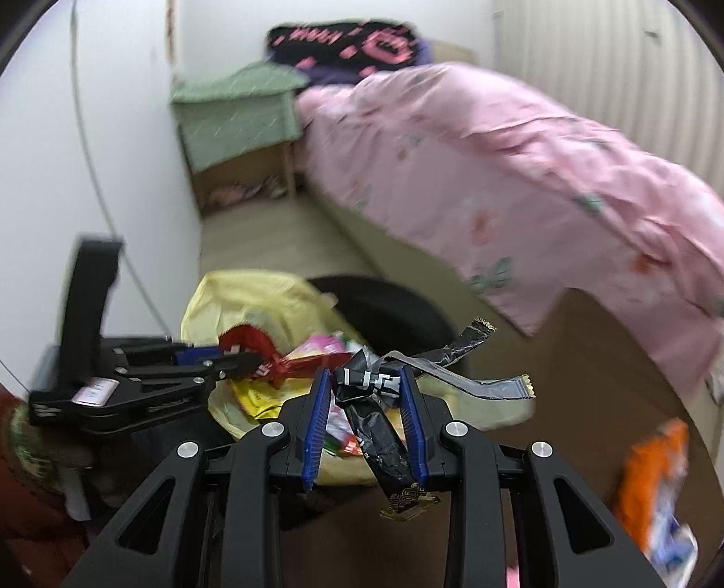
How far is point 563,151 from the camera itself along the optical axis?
0.335m

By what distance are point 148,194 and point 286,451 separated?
870 mm

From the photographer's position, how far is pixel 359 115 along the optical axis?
2.610ft

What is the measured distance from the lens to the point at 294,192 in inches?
62.72

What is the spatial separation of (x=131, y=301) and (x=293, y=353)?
17.10 inches

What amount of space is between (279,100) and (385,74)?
0.740m

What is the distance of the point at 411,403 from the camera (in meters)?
0.094

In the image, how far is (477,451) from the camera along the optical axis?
0.065 m

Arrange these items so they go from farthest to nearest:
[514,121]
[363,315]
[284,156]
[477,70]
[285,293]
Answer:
[284,156] → [477,70] → [514,121] → [363,315] → [285,293]

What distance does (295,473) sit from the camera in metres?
0.063

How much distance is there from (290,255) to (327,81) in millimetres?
1088

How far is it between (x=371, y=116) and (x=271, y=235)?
2.550 ft

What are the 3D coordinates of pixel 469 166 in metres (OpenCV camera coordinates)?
(0.204, -0.245, 0.484)

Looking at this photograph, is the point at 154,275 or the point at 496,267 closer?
the point at 496,267

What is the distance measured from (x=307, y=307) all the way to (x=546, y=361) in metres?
0.226

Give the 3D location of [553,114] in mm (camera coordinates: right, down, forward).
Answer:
(406, -388, 416)

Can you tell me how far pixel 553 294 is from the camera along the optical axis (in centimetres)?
38.9

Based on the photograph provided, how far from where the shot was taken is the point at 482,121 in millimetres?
363

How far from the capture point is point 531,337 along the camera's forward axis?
0.783 ft

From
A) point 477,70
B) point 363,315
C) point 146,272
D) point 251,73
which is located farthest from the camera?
point 251,73

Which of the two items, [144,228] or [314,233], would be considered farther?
[314,233]

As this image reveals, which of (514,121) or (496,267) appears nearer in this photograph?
(514,121)

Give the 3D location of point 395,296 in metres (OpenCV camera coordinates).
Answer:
(0.035, 0.002, 0.305)
